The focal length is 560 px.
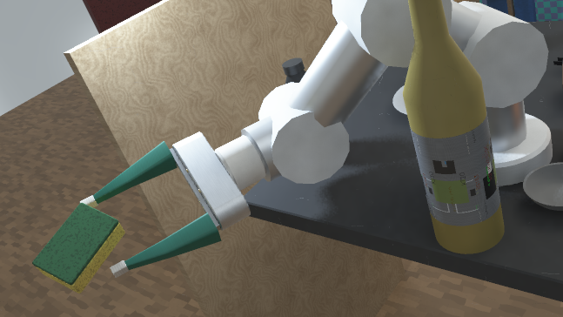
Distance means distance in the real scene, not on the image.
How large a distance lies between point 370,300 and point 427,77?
48.57 inches

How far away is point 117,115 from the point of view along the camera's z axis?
0.95m

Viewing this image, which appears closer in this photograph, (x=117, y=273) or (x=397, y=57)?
(x=397, y=57)

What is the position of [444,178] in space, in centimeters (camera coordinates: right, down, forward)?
(16.3, 2.0, 55.3)

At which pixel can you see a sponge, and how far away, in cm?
(79, 247), 63.7 cm

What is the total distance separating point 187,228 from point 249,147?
12.2 cm

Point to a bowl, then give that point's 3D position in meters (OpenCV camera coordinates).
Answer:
(562, 185), at (0.325, 0.032, 0.633)

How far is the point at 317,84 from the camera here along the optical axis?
0.65 metres

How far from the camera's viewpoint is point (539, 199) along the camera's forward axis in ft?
2.04

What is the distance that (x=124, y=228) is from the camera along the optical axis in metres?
2.54

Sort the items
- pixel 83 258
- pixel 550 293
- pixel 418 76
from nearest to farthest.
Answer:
pixel 418 76 < pixel 550 293 < pixel 83 258

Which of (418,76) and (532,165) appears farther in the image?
(532,165)

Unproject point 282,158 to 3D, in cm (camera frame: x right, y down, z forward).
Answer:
(0.1, -0.1, 68.4)

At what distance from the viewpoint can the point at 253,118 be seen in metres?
1.19

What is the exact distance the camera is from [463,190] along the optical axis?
554 millimetres

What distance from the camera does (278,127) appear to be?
673mm

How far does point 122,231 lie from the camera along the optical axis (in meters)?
0.67

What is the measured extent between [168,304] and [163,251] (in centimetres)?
145.7

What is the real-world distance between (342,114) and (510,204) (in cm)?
22.2
